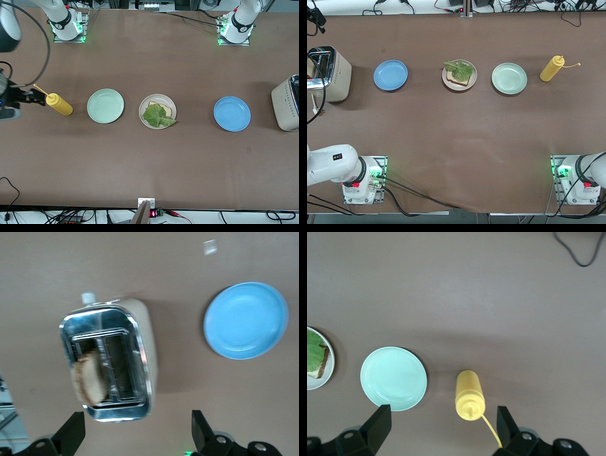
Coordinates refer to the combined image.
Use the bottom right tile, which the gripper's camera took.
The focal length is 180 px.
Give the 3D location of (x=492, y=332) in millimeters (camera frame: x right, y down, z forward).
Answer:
(99, -35, 514)

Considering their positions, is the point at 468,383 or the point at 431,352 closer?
the point at 468,383

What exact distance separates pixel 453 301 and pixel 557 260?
0.296 meters

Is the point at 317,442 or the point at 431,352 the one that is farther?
the point at 431,352

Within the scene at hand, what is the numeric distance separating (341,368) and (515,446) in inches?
23.84

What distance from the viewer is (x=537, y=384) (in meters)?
0.531

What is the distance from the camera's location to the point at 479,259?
484mm

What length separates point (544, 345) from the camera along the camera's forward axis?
0.512 m

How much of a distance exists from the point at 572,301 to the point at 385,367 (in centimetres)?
56.4

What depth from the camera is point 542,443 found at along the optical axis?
105 millimetres

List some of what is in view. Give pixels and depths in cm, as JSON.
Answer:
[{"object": "beige plate", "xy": [329, 367], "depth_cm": 54.5}, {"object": "bottle", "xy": [469, 395], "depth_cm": 37.7}]

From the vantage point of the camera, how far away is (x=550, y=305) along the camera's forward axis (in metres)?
0.494

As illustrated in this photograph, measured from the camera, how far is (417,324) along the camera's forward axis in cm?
52.2

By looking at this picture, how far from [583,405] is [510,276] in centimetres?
43.6

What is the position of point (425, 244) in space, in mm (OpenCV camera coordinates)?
(-88, -271, 486)

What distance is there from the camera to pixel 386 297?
514 millimetres

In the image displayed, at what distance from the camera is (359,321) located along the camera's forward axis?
1.735 feet
